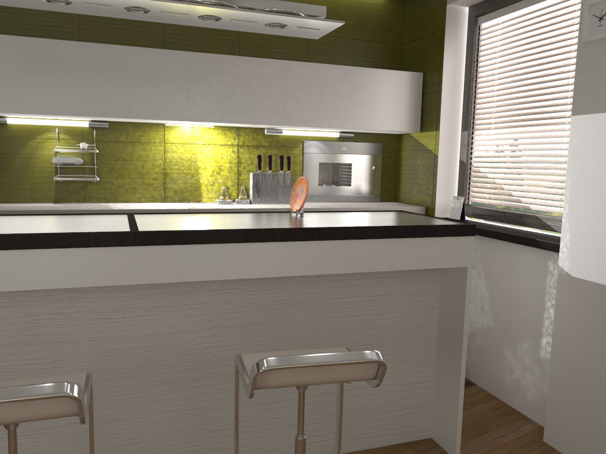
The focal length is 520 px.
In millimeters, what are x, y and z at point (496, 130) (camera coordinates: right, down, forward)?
(4145, -2069, 11223)

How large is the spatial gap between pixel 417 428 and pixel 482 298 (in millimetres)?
1017

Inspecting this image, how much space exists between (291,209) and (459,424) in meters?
1.31

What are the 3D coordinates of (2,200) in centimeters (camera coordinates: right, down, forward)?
(-191, -17, 334)

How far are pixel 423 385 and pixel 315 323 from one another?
700mm

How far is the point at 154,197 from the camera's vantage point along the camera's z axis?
365 cm

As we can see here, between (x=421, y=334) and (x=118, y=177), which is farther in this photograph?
(x=118, y=177)

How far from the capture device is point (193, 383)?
2244mm

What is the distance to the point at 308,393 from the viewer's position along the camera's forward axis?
2.43 meters

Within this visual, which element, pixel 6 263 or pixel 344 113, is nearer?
pixel 6 263

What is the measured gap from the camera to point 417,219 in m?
2.55

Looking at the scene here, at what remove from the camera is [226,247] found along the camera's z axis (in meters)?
2.01

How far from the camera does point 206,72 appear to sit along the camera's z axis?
334 cm

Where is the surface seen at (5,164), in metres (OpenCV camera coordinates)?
(-1.88, -0.40, 3.32)

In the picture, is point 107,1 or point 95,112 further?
point 95,112

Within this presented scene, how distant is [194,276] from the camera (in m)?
1.98

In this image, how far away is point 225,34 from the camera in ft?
12.0

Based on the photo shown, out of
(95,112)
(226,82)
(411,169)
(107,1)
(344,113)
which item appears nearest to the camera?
(107,1)

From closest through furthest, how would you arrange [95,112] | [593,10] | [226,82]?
[593,10], [95,112], [226,82]

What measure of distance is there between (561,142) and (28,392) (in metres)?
2.82

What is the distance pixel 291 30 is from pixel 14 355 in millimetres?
1773

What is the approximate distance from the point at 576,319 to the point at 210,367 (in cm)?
172

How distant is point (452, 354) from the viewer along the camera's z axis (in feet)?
8.25
